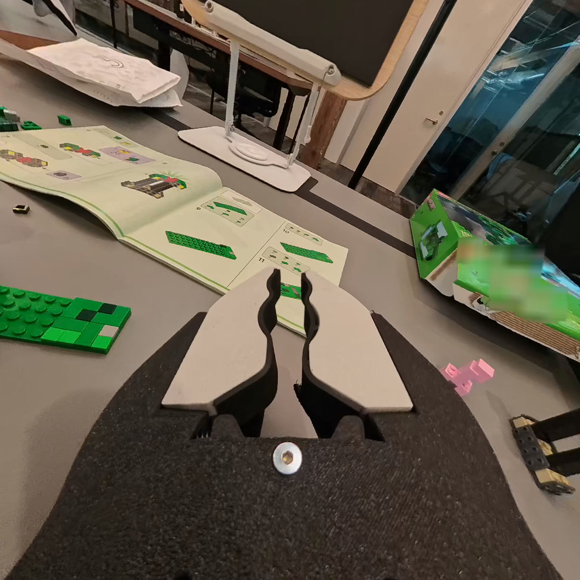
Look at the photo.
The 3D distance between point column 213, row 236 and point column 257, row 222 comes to 7.1 cm.
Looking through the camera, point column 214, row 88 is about 197.0 cm away.
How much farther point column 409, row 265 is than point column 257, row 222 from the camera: 7.9 cm.
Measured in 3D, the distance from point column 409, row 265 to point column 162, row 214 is 35.2 cm.
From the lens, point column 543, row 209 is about 274.8 cm away.
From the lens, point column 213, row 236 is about 25.8 cm away.
